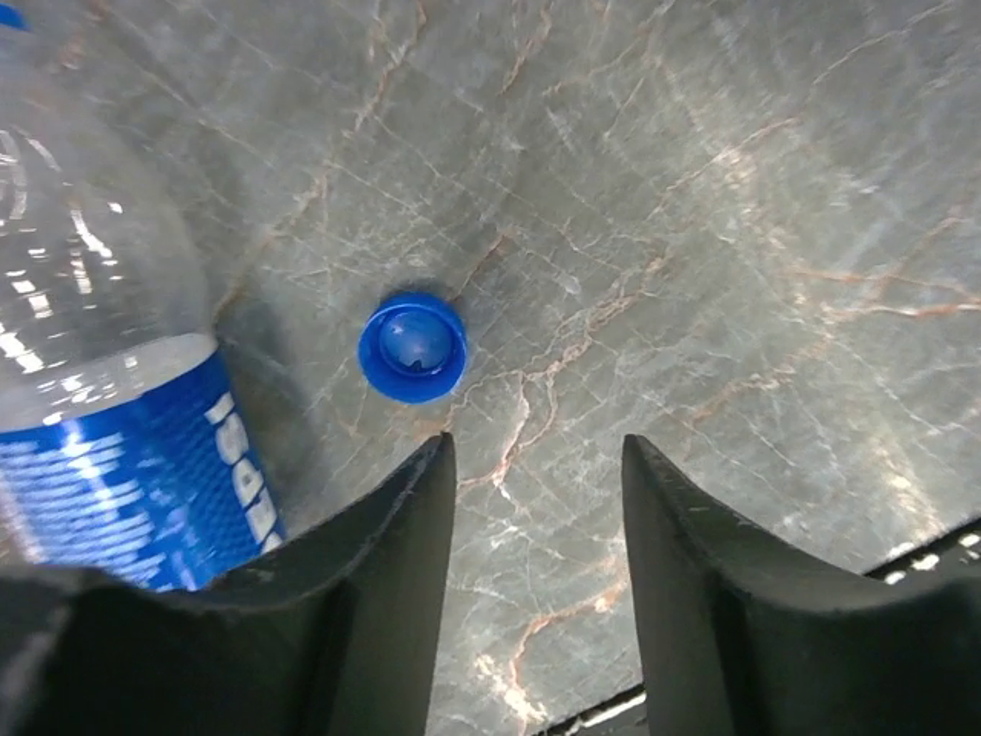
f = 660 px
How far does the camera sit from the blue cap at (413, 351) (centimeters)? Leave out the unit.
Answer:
19.6
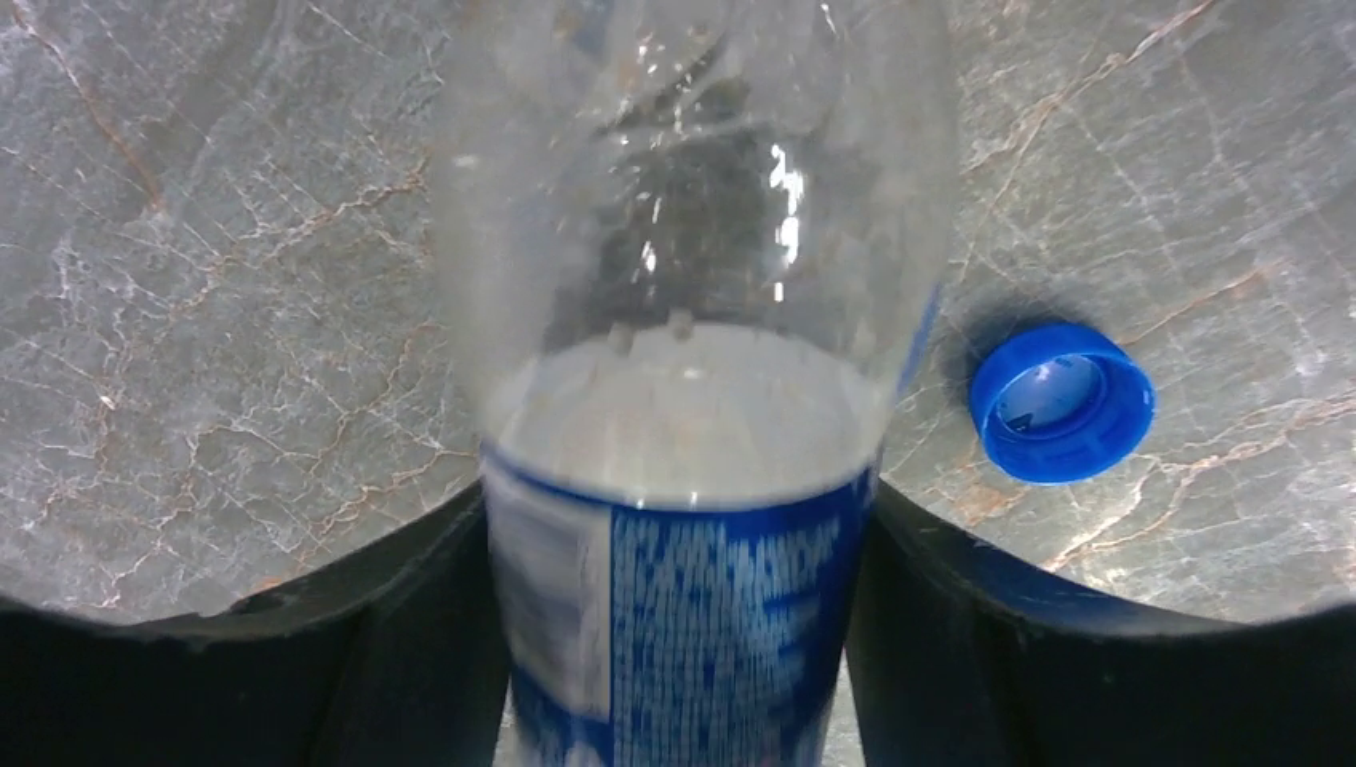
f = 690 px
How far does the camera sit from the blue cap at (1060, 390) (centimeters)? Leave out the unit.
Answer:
13.7
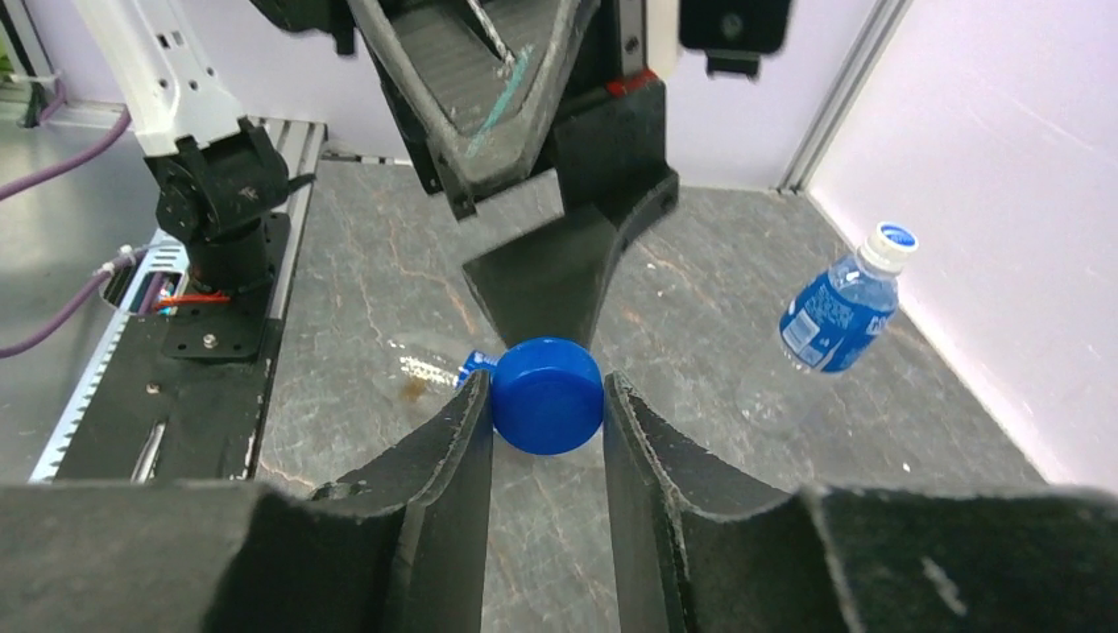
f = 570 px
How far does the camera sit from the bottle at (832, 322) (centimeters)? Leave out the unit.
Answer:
41.8
